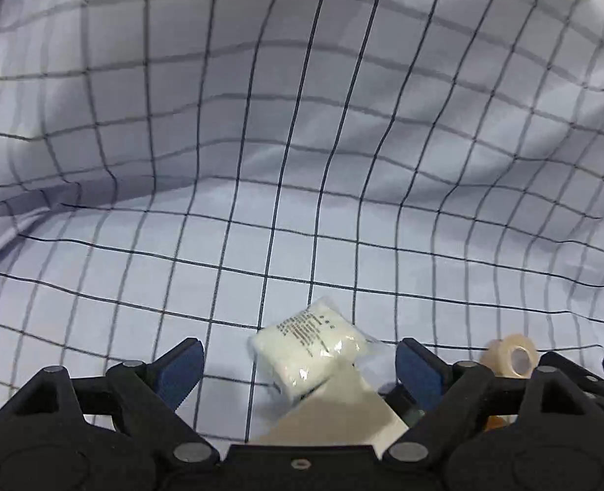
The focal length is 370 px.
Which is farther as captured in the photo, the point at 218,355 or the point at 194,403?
the point at 218,355

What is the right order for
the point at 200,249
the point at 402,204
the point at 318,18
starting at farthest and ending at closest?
the point at 402,204
the point at 200,249
the point at 318,18

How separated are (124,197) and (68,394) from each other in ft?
0.77

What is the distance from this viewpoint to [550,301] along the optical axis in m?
0.31

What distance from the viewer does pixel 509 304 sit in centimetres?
30.1

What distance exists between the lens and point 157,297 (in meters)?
0.24

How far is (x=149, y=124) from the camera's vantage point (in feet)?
0.74

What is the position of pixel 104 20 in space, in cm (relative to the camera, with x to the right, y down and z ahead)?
(-10.8, -12.5, 15.2)

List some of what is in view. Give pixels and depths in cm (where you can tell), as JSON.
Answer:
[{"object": "white box", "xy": [338, 422], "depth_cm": 17.4}, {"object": "clear-wrapped white packet", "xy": [311, 349]}]

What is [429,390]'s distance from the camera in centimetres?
10.6

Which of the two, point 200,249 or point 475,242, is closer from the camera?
point 200,249

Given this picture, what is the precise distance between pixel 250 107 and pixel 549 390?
24.4 centimetres

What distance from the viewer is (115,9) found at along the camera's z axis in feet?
0.49

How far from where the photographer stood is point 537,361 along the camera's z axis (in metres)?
0.24

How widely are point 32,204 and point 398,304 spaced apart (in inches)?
12.27

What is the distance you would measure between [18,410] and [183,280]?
0.630 feet

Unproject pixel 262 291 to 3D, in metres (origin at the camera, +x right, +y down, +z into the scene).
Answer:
(-0.029, 0.033, 0.265)

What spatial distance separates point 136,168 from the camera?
25.9 cm
